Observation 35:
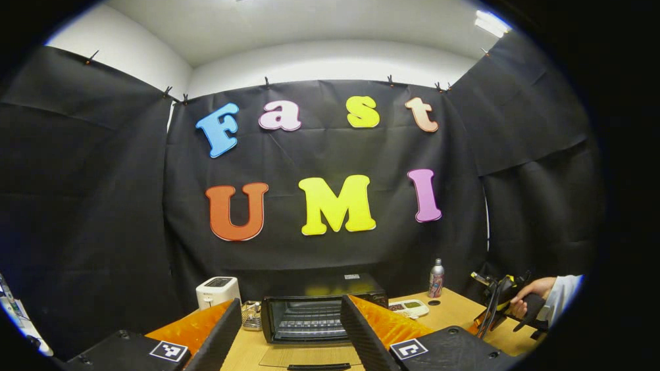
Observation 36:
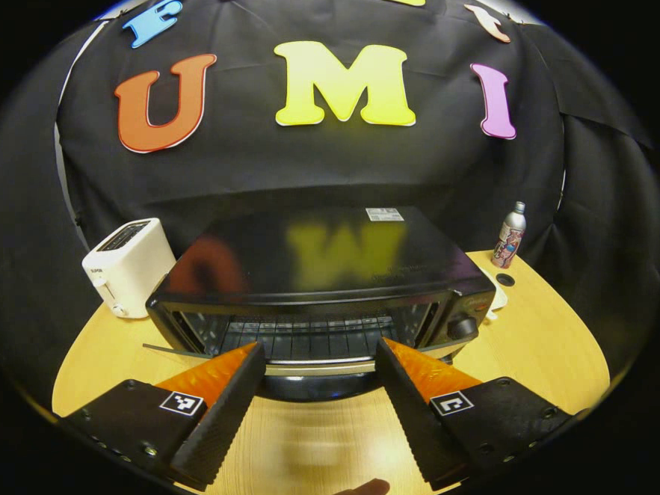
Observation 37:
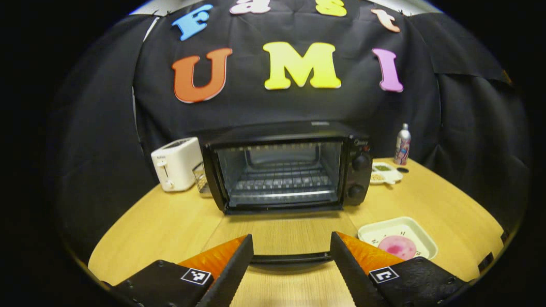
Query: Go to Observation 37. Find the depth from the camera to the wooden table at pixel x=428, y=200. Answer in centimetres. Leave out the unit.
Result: 26.0
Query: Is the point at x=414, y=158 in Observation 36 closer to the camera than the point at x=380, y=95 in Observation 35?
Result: Yes
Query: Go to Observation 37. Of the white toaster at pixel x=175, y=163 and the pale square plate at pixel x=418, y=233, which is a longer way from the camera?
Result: white toaster
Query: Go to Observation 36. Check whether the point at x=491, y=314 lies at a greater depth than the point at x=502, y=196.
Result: No
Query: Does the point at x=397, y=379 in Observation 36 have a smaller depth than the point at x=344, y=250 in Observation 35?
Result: Yes
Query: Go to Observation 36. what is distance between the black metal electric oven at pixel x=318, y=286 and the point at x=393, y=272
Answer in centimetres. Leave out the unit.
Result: 6.3
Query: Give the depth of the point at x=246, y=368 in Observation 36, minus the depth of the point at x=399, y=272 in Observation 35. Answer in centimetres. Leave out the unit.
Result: -71.6
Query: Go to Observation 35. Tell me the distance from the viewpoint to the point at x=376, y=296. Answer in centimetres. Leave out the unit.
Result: 41.9
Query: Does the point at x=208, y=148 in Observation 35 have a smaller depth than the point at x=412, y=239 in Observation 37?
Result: No
